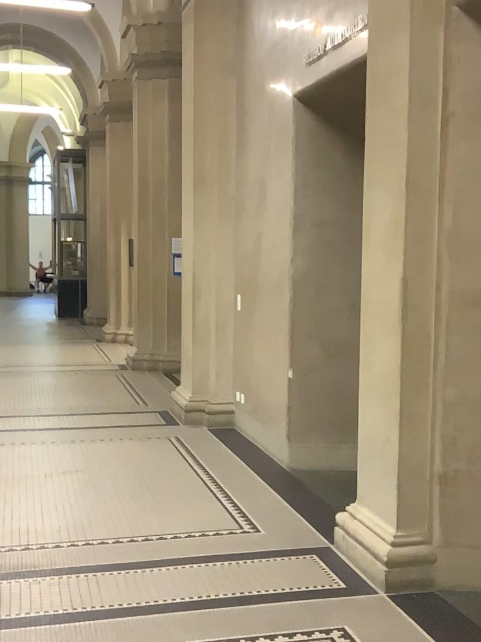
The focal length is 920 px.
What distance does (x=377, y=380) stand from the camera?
4.64 m

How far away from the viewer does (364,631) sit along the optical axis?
381 centimetres

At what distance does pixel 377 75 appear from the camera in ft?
14.9

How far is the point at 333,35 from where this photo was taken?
4784 mm

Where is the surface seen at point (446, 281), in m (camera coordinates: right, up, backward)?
(0.97, 0.19, -4.32)

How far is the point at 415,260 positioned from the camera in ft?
14.3

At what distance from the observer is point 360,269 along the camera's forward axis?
4820mm

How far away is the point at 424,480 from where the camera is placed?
4376mm

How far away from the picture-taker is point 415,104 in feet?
14.1

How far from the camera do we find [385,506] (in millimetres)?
4591
